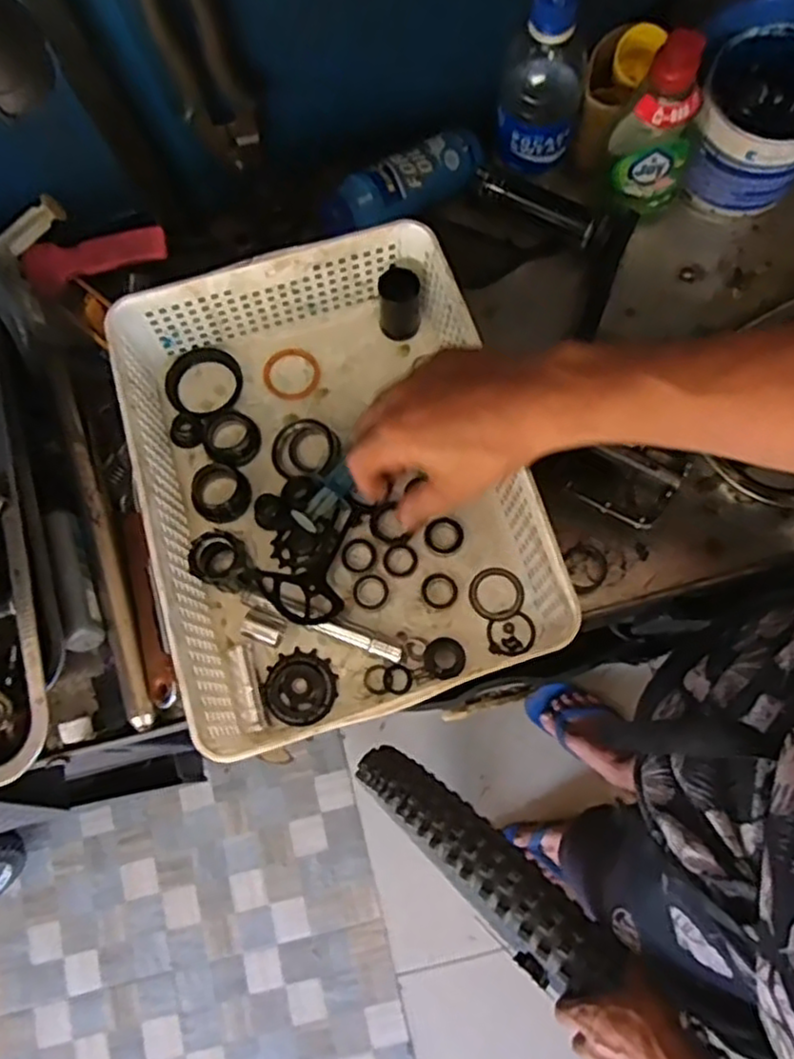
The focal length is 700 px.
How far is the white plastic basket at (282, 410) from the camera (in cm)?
50.5
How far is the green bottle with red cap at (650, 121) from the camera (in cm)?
52.2
